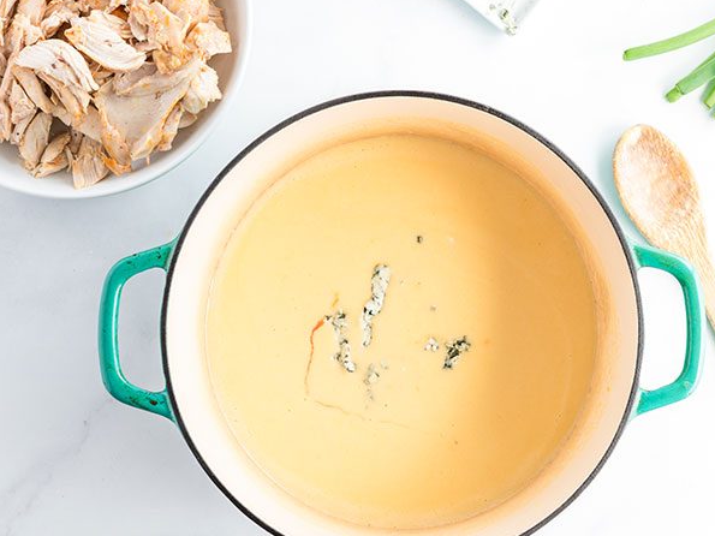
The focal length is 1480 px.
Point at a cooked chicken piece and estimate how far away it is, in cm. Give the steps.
Pixel: (141, 111)
Endpoints: (106, 149), (194, 61)
Size in the image = √((194 − 106)² + (149 − 61)²) = 124 px
Physical size ≈ 6.4 cm
Depth = focal length × physical size / size in the image = 1480 × 6.4 / 124 = 76.4 cm
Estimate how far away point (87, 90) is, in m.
0.760
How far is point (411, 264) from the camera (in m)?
0.821
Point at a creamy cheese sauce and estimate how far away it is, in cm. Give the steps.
Pixel: (429, 333)
Endpoints: (361, 524), (440, 138)
Size in the image = √((440 − 361)² + (524 − 138)²) = 394 px
Physical size ≈ 21.9 cm
Depth = focal length × physical size / size in the image = 1480 × 21.9 / 394 = 82.3 cm
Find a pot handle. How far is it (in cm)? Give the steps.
Pixel: (111, 323)
Endpoints: (127, 403), (130, 256)
Size in the image = √((130 − 127)² + (403 − 256)²) = 147 px
Physical size ≈ 7.6 cm
Depth = focal length × physical size / size in the image = 1480 × 7.6 / 147 = 76.5 cm
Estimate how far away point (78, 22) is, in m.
0.755
